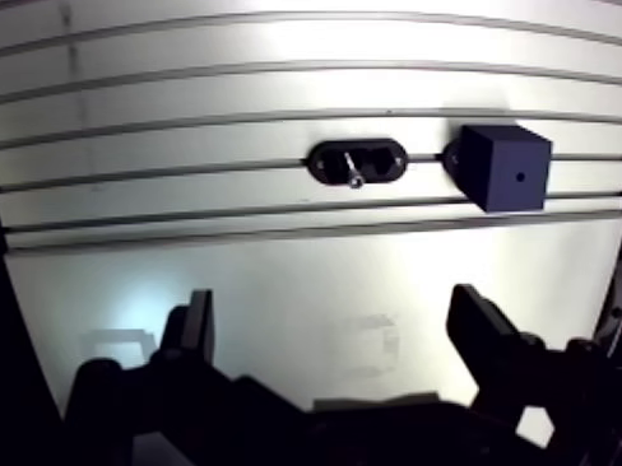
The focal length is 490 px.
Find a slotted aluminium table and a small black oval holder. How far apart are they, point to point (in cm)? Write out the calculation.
Slotted aluminium table: at (283, 77), depth ~ 45.4 cm
Small black oval holder: at (358, 164), depth ~ 47.1 cm
Difference in the image plane ~ 11.2 cm
Depth difference = 47.1 - 45.4 = 1.7 cm
Total distance = sqrt(difference in the image plane**2 + depth difference**2) = sqrt(11.2**2 + 1.7**2) = 11.3 cm
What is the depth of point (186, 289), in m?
0.541
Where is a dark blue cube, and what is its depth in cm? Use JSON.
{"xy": [506, 166], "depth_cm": 42.4}
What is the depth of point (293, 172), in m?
0.497
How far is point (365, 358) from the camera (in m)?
0.596
